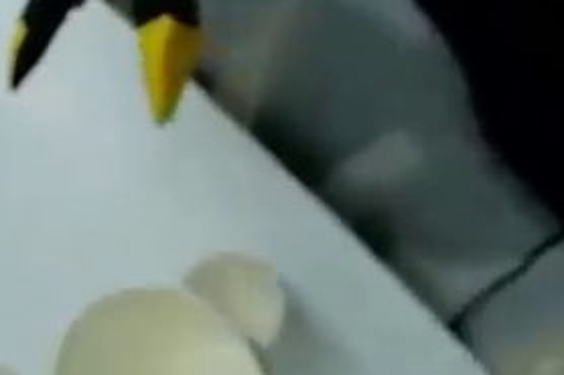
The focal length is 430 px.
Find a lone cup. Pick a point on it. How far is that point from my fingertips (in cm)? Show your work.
Where the fingertips would meet: at (247, 369), depth ≈ 12.4 cm
Lone cup: at (238, 290), depth ≈ 28.4 cm
Ahead = object depth - fingertip depth = 28.4 - 12.4 = 16.0 cm
Right of the fingertips ≈ -0.9 cm
Down from the fingertips ≈ 0.8 cm
Total distance = sqrt(ahead^2 + right^2 + down^2) = sqrt(16.0^2 + (-0.9)^2 + 0.8^2) = 16.0 cm
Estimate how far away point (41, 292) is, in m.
0.384
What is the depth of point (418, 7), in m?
0.267
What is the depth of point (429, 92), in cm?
30.1
